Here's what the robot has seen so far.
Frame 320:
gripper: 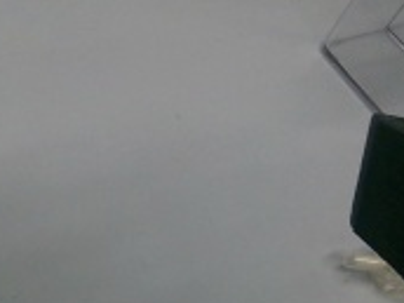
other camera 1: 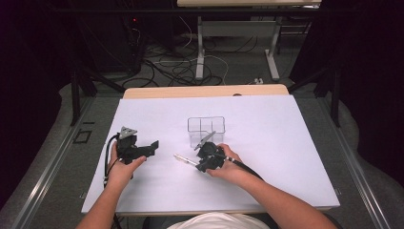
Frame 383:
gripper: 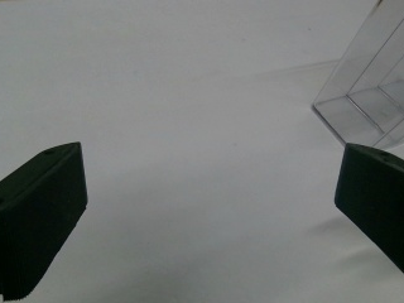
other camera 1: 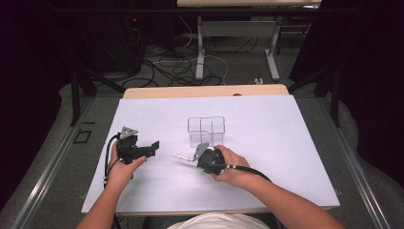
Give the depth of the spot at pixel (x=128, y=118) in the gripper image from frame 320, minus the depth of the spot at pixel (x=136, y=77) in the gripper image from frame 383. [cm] -3.5 cm
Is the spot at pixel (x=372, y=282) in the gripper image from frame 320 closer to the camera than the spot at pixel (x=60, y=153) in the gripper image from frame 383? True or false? False
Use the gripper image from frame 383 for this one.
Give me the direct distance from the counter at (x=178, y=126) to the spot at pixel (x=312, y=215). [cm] Around 11.0 cm
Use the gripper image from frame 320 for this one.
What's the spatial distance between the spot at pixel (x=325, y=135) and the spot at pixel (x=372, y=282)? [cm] Around 6.1 cm
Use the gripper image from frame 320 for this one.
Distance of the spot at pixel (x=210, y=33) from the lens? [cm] Around 23.7 cm
